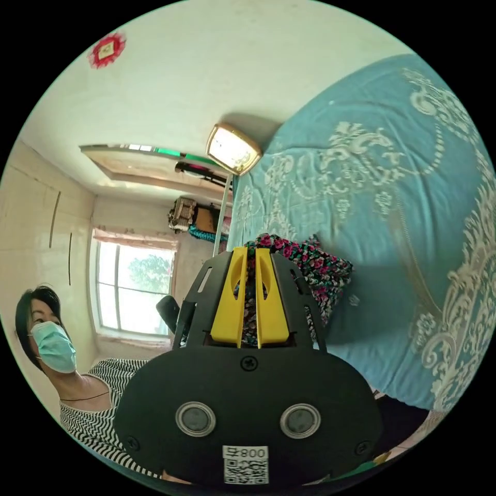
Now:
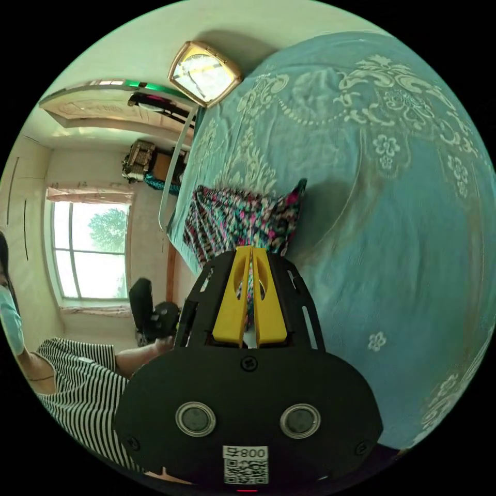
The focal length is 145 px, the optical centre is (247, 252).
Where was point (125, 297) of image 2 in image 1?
[166, 334]
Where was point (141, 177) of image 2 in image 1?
[185, 229]
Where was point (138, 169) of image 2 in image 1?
[183, 222]
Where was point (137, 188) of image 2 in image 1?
[181, 237]
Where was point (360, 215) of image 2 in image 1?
[333, 244]
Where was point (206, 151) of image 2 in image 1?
[247, 212]
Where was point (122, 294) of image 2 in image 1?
[162, 331]
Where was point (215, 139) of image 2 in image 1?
[253, 203]
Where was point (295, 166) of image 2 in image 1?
[304, 224]
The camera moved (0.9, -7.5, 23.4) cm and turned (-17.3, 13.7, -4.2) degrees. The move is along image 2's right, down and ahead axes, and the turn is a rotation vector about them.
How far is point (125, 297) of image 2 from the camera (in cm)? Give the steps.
In image 1: (166, 334)
Lens distortion: too large to triangulate
Estimated depth ≈ 278.3 cm
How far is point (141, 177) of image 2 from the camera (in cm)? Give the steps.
In image 1: (185, 229)
Lens distortion: too large to triangulate
Estimated depth ≈ 164.3 cm
